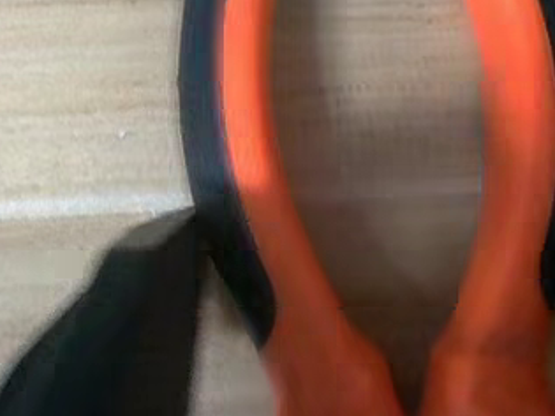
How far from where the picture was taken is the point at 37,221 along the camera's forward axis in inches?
4.54

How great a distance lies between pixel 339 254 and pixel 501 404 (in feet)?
0.112

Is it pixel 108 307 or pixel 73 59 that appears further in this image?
pixel 73 59

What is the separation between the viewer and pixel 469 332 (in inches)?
3.66

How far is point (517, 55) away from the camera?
0.100m

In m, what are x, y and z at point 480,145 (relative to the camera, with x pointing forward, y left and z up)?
(0.110, -0.033, 0.010)

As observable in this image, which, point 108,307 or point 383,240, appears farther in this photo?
point 383,240

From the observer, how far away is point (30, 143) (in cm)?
11.6

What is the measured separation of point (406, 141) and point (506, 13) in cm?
2.5

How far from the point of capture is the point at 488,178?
0.325ft

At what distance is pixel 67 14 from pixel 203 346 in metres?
0.059

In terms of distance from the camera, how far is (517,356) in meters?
0.093

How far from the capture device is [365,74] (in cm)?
11.2

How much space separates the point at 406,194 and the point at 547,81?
0.092 feet

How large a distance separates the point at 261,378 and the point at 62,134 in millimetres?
51

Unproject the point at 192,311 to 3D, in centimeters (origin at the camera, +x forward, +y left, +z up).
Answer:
(9.7, 1.1, -1.4)

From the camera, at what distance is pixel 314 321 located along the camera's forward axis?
95mm

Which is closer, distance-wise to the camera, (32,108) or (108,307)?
(108,307)

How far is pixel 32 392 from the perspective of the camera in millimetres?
71

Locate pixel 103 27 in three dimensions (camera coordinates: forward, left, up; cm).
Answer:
(11.6, 2.9, 3.0)
